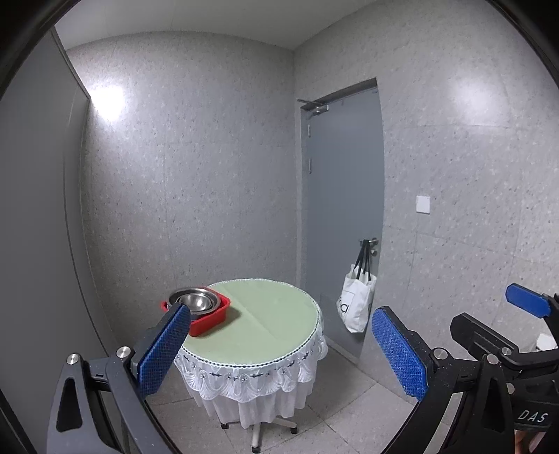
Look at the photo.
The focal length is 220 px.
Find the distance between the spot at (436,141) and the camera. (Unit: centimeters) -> approx. 85 centimeters
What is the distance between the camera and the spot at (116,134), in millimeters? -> approx. 1117 millimeters
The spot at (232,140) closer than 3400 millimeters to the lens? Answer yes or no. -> yes
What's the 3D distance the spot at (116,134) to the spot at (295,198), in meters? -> approx. 1.66 meters
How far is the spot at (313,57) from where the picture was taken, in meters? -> approx. 1.52 meters
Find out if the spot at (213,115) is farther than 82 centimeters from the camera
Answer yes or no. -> yes
